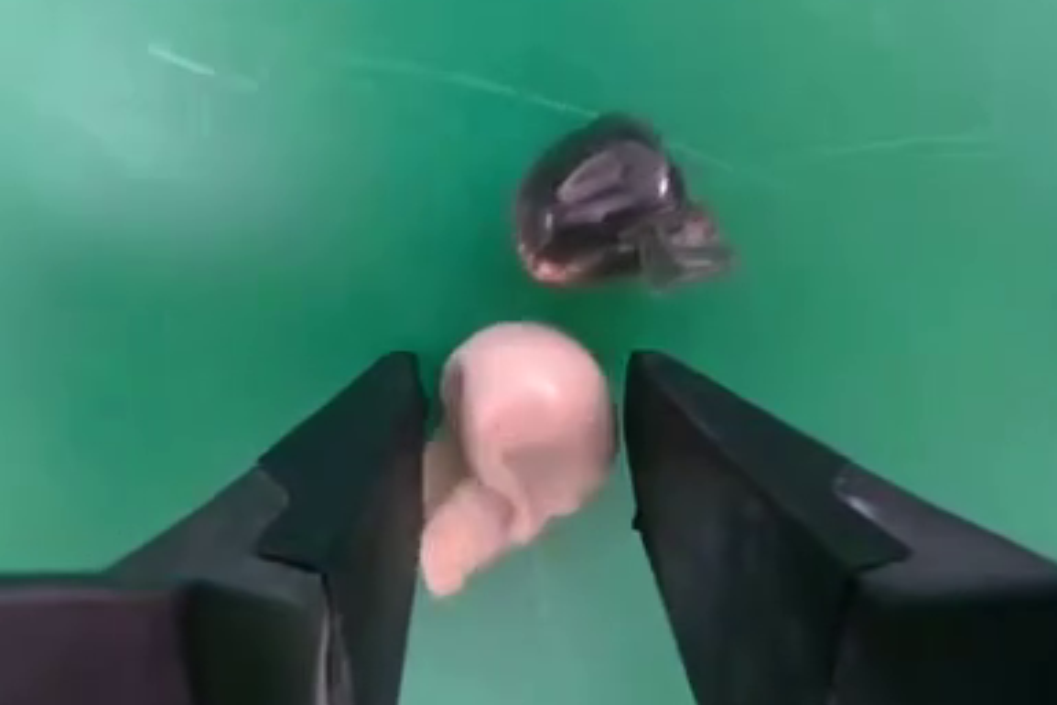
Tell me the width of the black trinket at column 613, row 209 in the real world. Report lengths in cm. 2.1
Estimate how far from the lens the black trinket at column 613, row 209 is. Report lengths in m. 0.101
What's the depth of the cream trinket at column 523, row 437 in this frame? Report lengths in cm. 10.0
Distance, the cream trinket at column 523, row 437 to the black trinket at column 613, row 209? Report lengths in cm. 2.8
